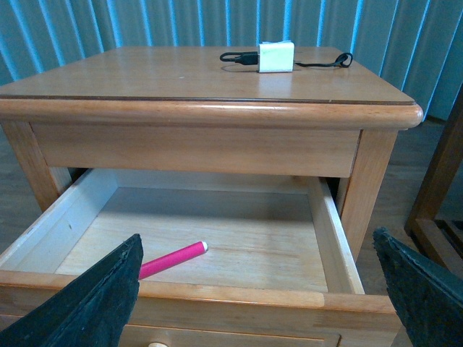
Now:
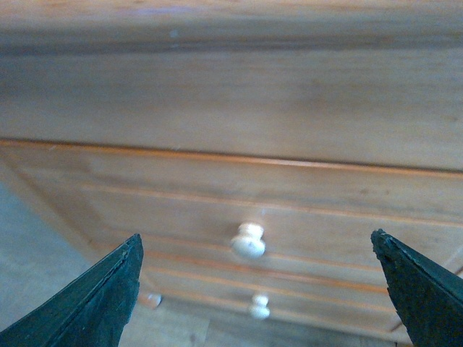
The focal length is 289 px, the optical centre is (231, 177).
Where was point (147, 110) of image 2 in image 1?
[149, 150]
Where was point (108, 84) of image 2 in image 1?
[135, 137]
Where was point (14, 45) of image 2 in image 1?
[102, 120]
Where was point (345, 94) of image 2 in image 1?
[228, 144]
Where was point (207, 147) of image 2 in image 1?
[175, 168]
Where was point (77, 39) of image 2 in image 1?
[131, 120]
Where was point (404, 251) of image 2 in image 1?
on the gripper
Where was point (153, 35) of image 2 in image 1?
[161, 120]
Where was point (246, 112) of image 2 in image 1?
[192, 151]
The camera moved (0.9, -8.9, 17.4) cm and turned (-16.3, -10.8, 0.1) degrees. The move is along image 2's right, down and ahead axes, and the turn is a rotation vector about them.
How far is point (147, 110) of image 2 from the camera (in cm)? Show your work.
In image 1: (149, 150)
Lens distortion: small
Without the rotation = (149, 150) rotated by (16.3, 10.8, -0.1) degrees = (202, 65)
Disparity in x = 202 − 147 = 55 px
Pixels from centre = 202 − 231 = -29 px
Depth = (focal length × move right − pixels from centre × move ahead) ÷ disparity = (289 × 0.9 − (-29) × 17.4) ÷ 55 = (260.1 − (-504.6)) ÷ 55 = 764.7 ÷ 55 = 13.9 cm
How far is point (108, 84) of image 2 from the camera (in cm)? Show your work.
In image 1: (135, 137)
Lens distortion: small
Without the rotation = (135, 137) rotated by (16.3, 10.8, -0.1) degrees = (187, 51)
Disparity in x = 187 − 108 = 79 px
Pixels from centre = 187 − 231 = -44 px
Depth = (focal length × move right − pixels from centre × move ahead) ÷ disparity = (289 × 0.9 − (-44) × 17.4) ÷ 79 = (260.1 − (-765.6)) ÷ 79 = 1025.7 ÷ 79 = 13.0 cm
